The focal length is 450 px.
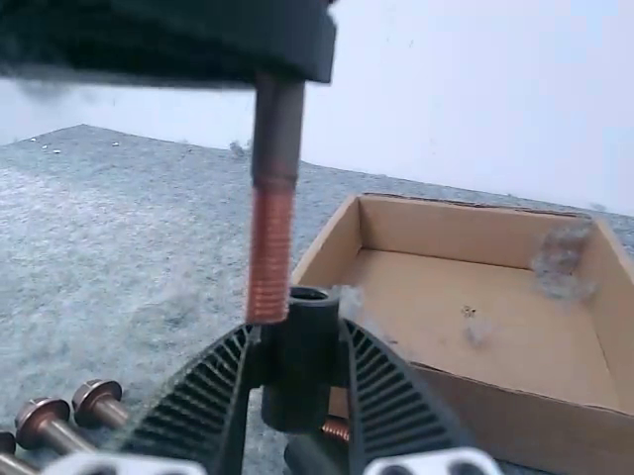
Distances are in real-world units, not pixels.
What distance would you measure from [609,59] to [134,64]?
0.38 m

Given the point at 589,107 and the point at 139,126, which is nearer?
the point at 589,107

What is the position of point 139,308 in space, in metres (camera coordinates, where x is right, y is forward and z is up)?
(-0.109, 0.259, -0.041)

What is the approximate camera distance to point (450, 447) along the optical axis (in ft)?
0.25

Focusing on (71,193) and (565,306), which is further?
(71,193)

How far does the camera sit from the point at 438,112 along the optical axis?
0.42 metres

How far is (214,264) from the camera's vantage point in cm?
30.6

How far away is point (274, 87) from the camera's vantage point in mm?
75

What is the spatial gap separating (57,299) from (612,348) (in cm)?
30.2

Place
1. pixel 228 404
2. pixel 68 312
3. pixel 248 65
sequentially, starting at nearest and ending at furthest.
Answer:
pixel 248 65 → pixel 228 404 → pixel 68 312

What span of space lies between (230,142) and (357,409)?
0.51m

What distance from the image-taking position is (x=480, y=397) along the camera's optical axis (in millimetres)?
154

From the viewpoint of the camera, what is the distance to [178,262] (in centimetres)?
30.8

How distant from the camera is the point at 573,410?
145mm

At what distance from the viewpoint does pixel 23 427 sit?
6.66 inches

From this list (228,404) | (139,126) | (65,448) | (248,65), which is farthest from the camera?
(139,126)

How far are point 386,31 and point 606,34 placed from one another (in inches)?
7.06

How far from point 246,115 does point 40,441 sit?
0.42 m

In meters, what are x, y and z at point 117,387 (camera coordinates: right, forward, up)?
(-0.090, 0.192, -0.064)

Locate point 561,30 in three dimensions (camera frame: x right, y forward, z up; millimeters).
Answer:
(184, 353, 164)

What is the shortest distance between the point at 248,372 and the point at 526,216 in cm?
23.0

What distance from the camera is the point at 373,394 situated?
92 millimetres

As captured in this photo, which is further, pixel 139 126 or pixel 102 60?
pixel 139 126
